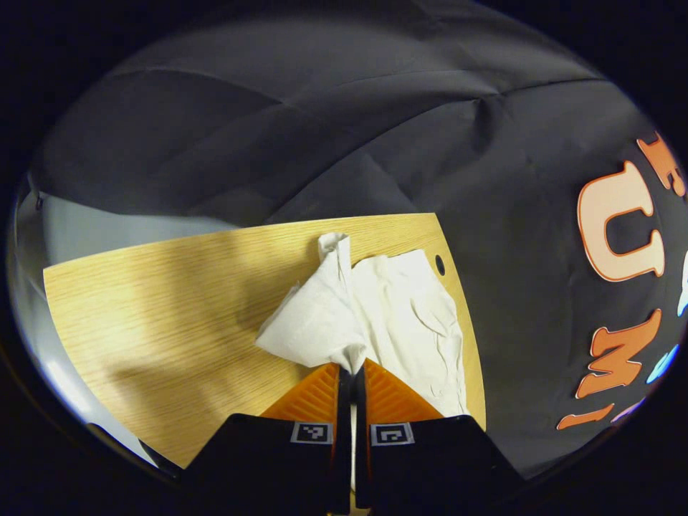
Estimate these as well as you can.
1. Measure the straight-line distance from the spot at pixel (x=311, y=423) to the spot at pixel (x=461, y=347). [centimetres] A rough figure will do. Answer in JSON.
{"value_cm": 45}
2. the depth at the spot at pixel (x=432, y=389)? [centimetres] A rough figure will do. Answer in JSON.
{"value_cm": 32}
3. need distance the spot at pixel (x=385, y=115) to the spot at pixel (x=325, y=309)
[centimetres] A rough figure will do. Answer in JSON.
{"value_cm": 53}
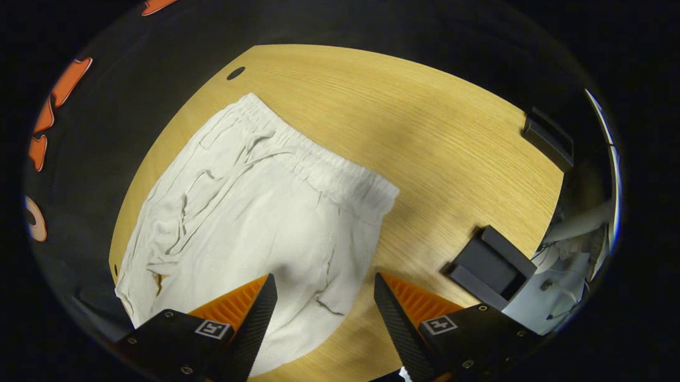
4. Measure the straight-line distance from the spot at pixel (x=369, y=57) to the spot at pixel (x=474, y=266). [centimetres] A rough figure will do. Answer in JSON.
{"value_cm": 33}
5. the depth at the spot at pixel (x=369, y=57)? [centimetres] A rough figure will do. Answer in JSON.
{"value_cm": 25}
6. need distance the spot at pixel (x=402, y=66) to the spot at pixel (x=425, y=203)
[centimetres] A rough figure will do. Answer in JSON.
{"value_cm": 22}
